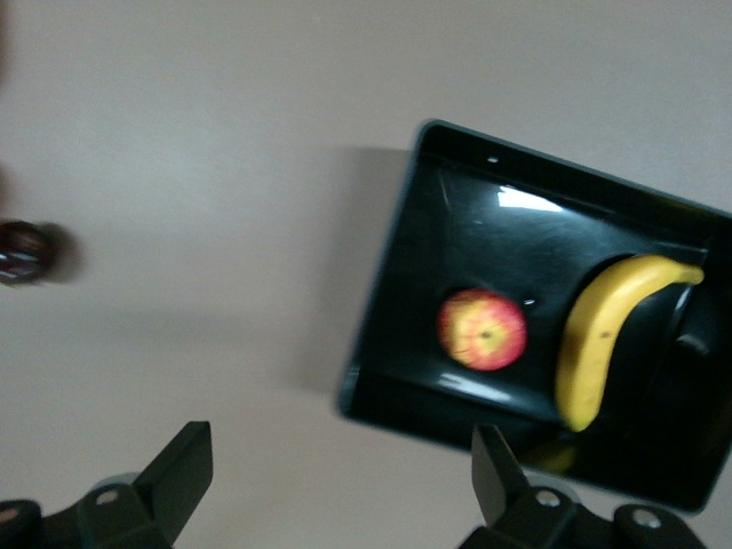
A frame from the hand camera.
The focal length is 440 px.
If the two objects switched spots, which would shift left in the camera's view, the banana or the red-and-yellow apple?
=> the banana
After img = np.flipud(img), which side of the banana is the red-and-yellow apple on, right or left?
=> left
